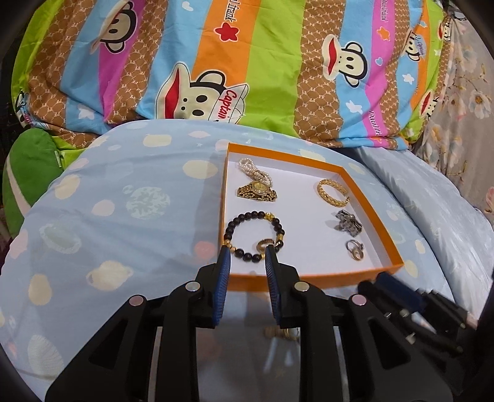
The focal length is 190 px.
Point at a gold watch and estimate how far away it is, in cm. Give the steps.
Location: (256, 190)
Edges: (239, 187), (276, 194)
Size in the image = √((276 - 239)² + (194 - 187)²) = 38 px
True size ≈ 4.6 cm
Distance from the camera = focal length · true size / size in the image = 190 · 4.6 / 38 = 23.0 cm
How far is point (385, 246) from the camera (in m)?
0.189
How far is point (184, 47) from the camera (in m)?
0.312
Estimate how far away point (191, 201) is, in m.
0.205
